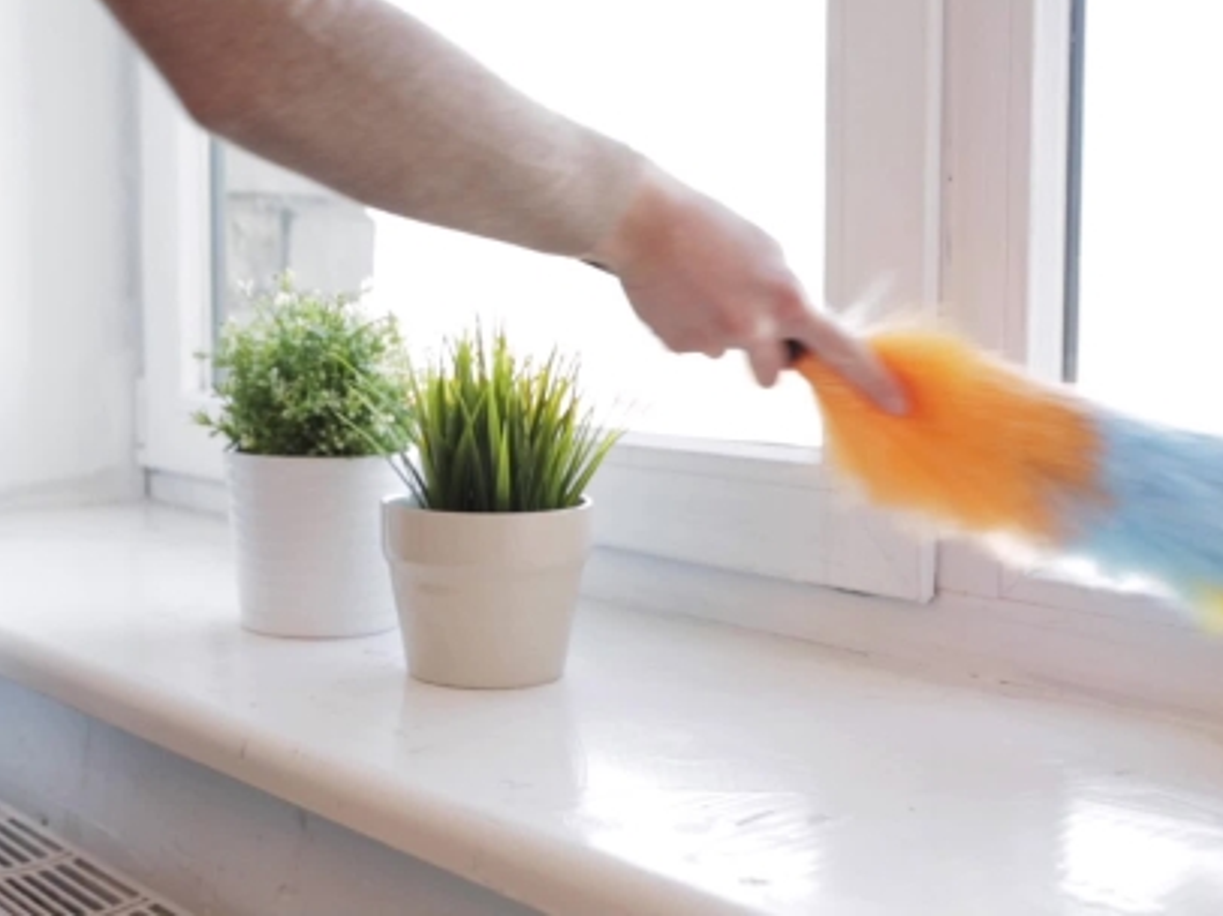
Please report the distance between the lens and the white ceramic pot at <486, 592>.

~1.29 m

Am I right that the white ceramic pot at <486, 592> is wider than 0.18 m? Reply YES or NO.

NO

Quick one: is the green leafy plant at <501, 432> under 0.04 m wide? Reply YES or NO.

NO

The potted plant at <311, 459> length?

~0.20 m

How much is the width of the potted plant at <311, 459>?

~0.10 m

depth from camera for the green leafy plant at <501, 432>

~1.29 m

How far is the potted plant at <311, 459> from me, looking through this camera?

~1.42 m

